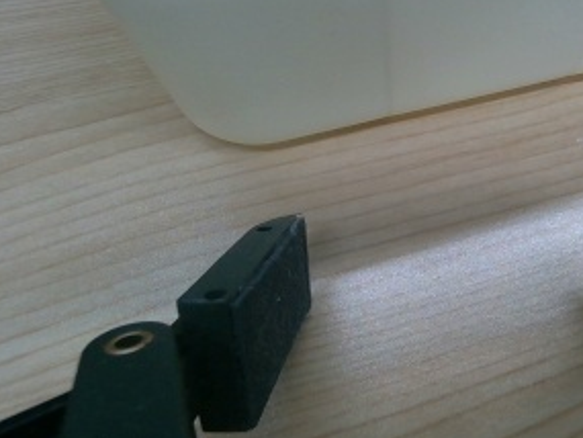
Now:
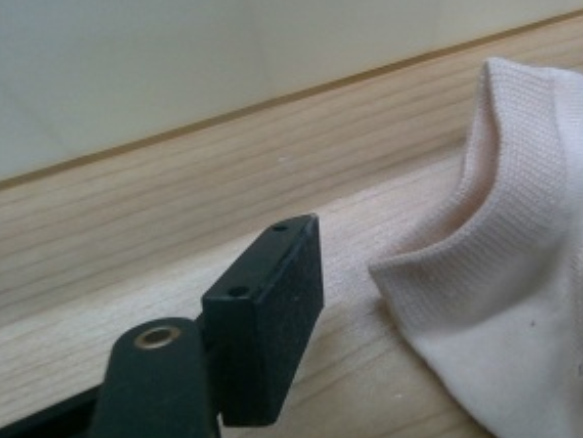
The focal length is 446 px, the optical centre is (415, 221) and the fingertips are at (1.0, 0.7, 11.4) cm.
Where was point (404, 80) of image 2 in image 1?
out of view
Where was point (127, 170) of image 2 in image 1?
[427, 134]
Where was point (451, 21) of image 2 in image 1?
out of view
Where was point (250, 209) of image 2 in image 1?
[558, 187]
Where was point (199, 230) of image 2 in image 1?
[508, 202]
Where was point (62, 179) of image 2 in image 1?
[368, 136]
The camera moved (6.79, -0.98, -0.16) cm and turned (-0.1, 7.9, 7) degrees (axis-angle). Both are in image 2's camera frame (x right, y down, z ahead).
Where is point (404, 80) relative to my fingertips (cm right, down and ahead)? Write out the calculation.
Same point in image 1: out of view, so can't triangulate
Depth ≈ 15.7 cm
Right of the camera = (x − centre x) × depth / focal length = (404 − 415) × 15.7 / 446 = -0.4 cm
Down from the camera = (y − centre y) × depth / focal length = (80 − 221) × 15.7 / 446 = -5.0 cm
Offset = (right, down, depth) − fingertips = (-0.4, -5.0, 15.7) − (1.0, 0.7, 11.4) = (-1.4, -5.7, 4.3) cm
Between the fingers? no
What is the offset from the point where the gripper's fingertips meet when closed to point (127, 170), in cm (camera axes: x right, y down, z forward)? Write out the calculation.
Same point in image 1: (427, 134)
Lens distortion: small
Corrected for the turn = (427, 134) rotated by (0.1, -7.9, -7) degrees = (355, 135)
Disparity in x = 355 − 127 = 228 px
Pixels from centre = 355 − 415 = -60 px
Depth = (focal length × move right − pixels from centre × move ahead) / disparity = (446 × 6.79 − (-60) × (-0.16)) / 228 = (3028.34 − 9.6) / 228 = 3018.74 / 228 = 13.2 cm
Right of the camera = (x − centre x) × depth / focal length = (127 − 415) × 13.2 / 446 = -8.5 cm
Down from the camera = (y − centre y) × depth / focal length = (170 − 221) × 13.2 / 446 = -1.5 cm
Offset = (right, down, depth) − fingertips = (-8.5, -1.5, 13.2) − (1.0, 0.7, 11.4) = (-9.5, -2.2, 1.8) cm
Between the fingers? no
